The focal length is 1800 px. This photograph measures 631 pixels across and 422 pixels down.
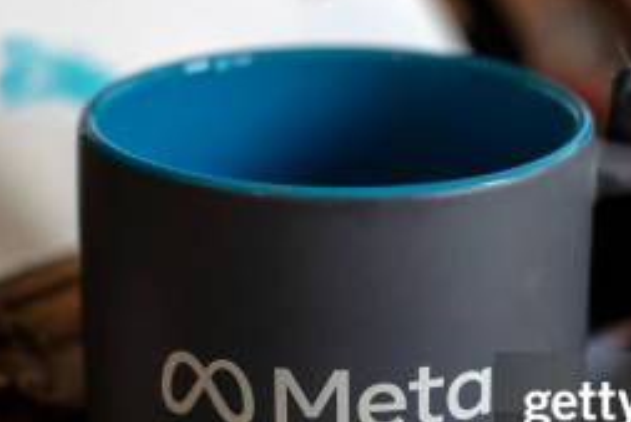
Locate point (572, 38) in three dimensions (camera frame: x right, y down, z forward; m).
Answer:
(0.09, -0.06, 0.67)

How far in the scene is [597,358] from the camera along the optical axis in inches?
16.6

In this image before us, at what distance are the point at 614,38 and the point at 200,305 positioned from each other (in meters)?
0.36

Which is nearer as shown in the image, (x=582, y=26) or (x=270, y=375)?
(x=270, y=375)

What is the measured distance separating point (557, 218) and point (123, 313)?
0.30 ft

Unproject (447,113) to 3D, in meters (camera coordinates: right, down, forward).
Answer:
(0.03, -0.02, 0.44)

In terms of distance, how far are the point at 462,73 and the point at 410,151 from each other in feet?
0.09

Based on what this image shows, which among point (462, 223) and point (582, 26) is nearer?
point (462, 223)

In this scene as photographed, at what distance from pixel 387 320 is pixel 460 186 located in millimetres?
30

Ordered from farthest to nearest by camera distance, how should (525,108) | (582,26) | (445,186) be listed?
(582,26)
(525,108)
(445,186)

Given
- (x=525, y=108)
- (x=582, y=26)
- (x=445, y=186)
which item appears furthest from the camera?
(x=582, y=26)

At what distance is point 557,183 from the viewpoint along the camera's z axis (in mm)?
368

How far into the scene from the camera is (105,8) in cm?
53

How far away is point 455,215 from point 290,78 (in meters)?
0.10

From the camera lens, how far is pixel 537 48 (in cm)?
65

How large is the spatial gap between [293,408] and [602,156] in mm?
90

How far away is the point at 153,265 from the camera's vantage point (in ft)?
1.19

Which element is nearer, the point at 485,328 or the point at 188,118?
the point at 485,328

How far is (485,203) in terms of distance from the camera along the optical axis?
14.0 inches

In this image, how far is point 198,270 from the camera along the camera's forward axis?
1.17 ft

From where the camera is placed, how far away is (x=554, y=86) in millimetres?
411

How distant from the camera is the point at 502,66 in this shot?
0.43 metres

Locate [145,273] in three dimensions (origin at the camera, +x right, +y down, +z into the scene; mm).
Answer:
(-34, 13, 365)
